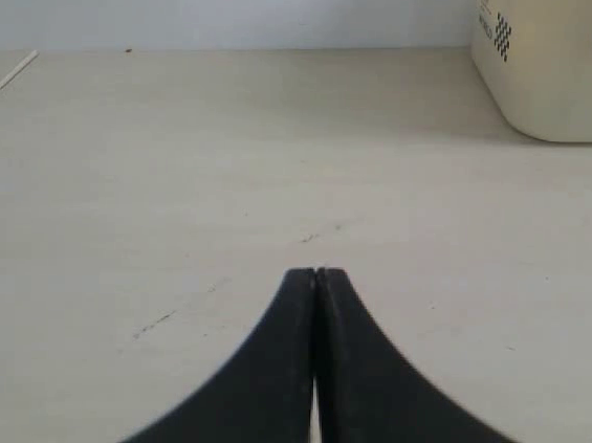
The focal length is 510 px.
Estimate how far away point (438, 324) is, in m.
0.32
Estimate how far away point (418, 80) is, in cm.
58.8
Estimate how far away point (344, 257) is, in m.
0.36
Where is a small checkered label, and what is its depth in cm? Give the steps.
Pixel: (503, 29)
Endpoints: (500, 54), (505, 17)
Size in the image = sqrt((505 - 500)^2 + (54 - 17)^2) = 37 px
Actual size: about 3.4 cm
Depth = focal length * actual size / size in the image = 510 * 3.4 / 37 = 46.9 cm
